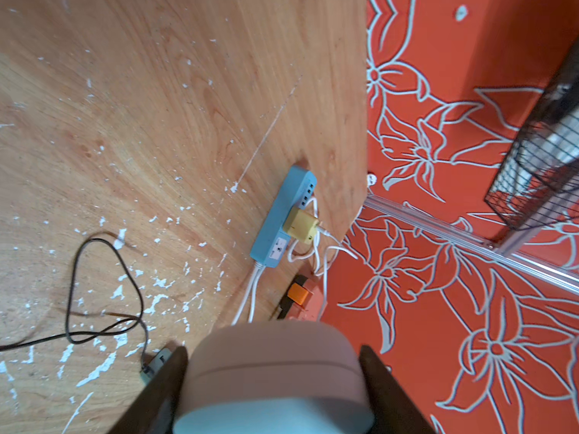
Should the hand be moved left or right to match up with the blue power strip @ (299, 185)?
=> right
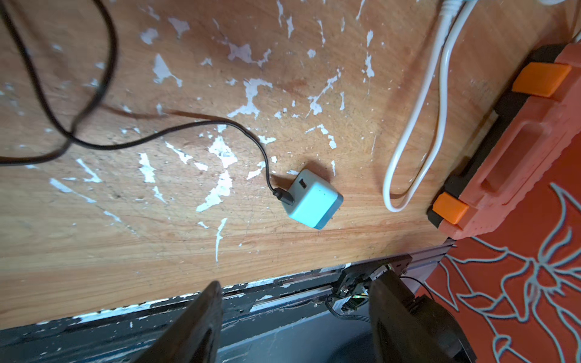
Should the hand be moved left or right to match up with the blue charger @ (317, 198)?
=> right
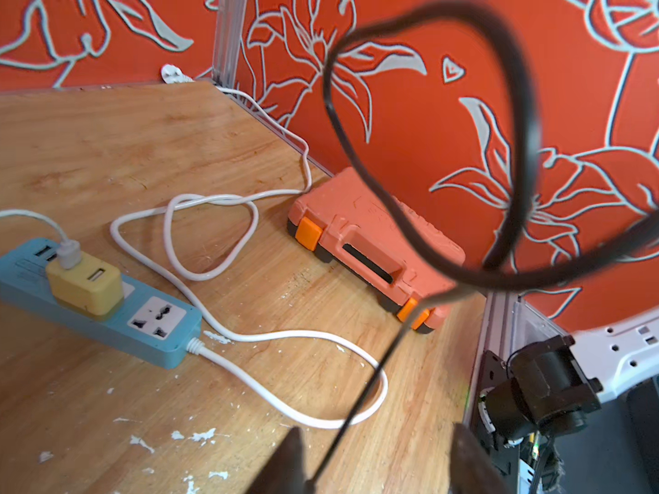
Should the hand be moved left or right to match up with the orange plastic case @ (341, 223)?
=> left
